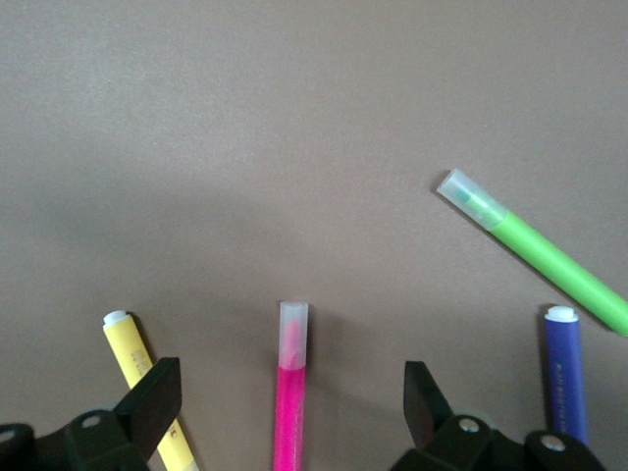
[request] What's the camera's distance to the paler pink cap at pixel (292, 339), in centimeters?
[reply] I'd estimate 20.7 cm.
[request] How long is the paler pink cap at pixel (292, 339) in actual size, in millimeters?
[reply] Best guess, 37 mm.
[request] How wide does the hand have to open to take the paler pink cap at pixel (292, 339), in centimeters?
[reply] 1.4 cm, roughly.
